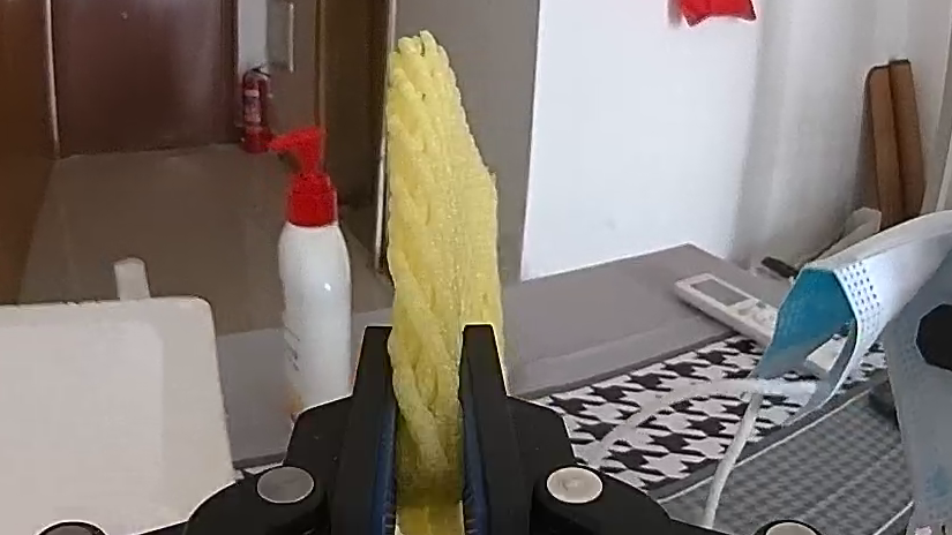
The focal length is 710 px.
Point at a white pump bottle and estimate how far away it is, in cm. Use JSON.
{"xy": [312, 273], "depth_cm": 37.9}
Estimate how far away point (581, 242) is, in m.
1.659
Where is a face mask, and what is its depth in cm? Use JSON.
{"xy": [929, 377], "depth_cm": 16.9}
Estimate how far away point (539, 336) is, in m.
0.562
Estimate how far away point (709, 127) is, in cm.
174.4
